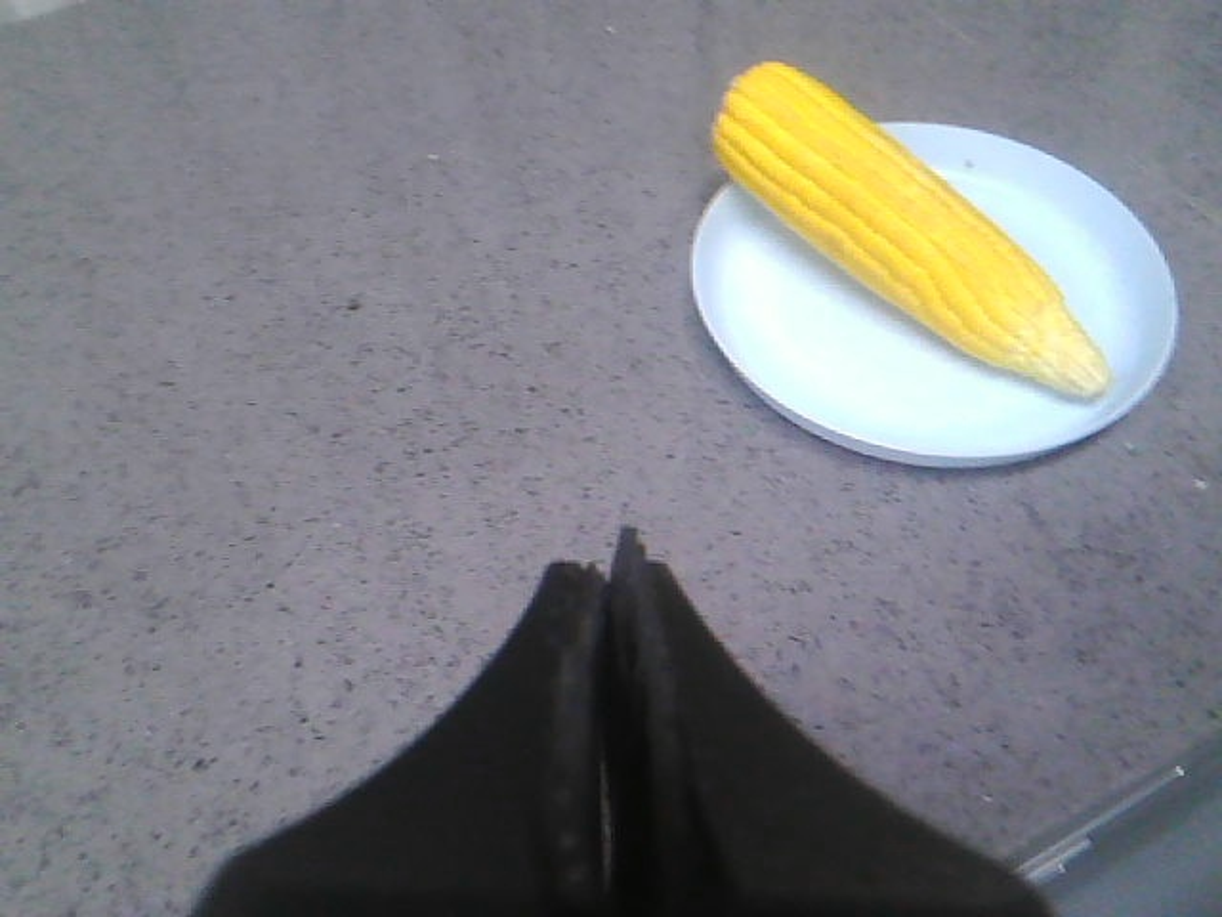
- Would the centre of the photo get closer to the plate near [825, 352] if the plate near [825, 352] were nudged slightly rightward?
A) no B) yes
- A) no
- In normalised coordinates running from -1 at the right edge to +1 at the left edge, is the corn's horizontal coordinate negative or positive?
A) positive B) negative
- B) negative
